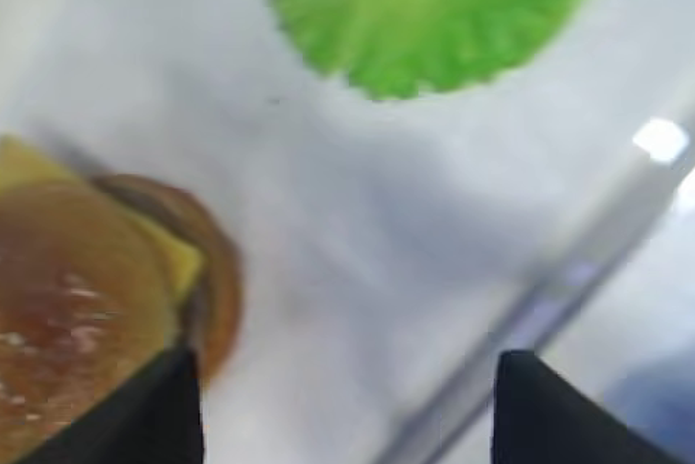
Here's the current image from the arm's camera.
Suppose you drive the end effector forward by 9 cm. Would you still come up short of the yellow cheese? Yes.
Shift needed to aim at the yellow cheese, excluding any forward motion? 11.1 cm left and 0.4 cm up.
